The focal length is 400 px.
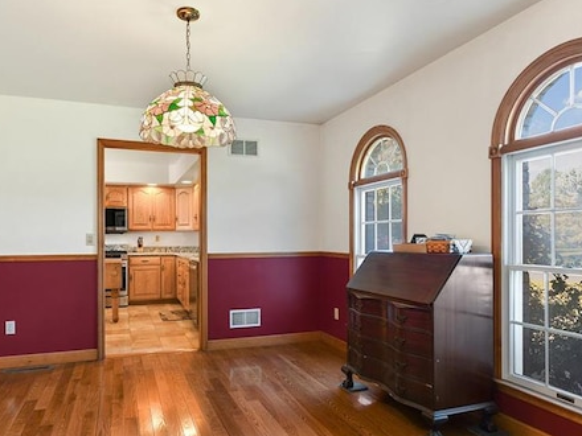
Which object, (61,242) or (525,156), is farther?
(61,242)

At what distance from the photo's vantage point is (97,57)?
2.87m

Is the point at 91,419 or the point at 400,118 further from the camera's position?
the point at 400,118

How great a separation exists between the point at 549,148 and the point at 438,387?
5.01 feet

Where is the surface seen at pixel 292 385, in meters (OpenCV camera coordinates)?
(0.01, 1.38, 3.21)

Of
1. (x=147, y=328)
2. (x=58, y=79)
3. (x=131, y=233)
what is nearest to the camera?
(x=58, y=79)

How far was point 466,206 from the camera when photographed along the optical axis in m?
2.88

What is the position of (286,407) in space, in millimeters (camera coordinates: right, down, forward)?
(-40, 1357, 2772)

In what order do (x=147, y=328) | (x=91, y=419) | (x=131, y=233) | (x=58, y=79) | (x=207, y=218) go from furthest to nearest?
(x=131, y=233)
(x=147, y=328)
(x=207, y=218)
(x=58, y=79)
(x=91, y=419)

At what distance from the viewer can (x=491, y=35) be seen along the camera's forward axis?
276 centimetres

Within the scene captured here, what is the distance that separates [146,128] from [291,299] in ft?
9.42

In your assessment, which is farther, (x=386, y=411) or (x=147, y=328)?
(x=147, y=328)

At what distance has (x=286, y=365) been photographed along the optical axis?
3.72 m

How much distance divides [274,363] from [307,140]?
8.38ft

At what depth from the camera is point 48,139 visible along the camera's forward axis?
3.69 m

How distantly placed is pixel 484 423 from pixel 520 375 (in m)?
0.37

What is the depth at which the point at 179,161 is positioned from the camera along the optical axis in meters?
7.06

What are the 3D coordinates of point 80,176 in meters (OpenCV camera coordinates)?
(-2.09, -0.41, 3.79)

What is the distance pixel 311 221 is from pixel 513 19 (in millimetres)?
2710

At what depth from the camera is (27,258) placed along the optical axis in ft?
11.7

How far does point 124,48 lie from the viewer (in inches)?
108

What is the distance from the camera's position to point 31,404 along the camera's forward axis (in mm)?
2655

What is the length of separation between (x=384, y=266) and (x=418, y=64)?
157 centimetres
